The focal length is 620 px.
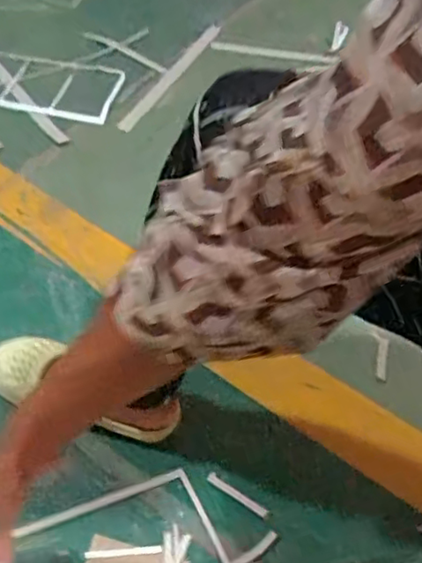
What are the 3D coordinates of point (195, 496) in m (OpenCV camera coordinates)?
(-0.020, 0.257, 0.717)

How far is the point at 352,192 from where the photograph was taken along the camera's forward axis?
282 millimetres

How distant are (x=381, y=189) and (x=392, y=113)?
0.032m

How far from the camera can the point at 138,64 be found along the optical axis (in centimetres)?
128.8

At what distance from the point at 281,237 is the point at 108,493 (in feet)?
1.614

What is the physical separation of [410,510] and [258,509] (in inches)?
7.16

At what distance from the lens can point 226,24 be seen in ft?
4.513

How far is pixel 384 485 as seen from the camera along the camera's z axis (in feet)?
2.545

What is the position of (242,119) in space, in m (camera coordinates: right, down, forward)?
(0.013, -0.080, 0.333)

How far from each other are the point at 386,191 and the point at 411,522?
589mm

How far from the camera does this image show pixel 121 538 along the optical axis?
2.198ft

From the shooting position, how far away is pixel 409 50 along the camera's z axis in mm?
253

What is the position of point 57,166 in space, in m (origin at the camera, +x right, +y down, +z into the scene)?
(-0.271, -0.195, 1.082)

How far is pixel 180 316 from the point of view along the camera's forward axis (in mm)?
344

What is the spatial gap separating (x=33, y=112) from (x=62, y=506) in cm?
76.0

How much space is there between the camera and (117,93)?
1210 mm

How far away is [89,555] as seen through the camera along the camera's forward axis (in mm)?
653

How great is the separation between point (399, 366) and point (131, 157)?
22.00 inches
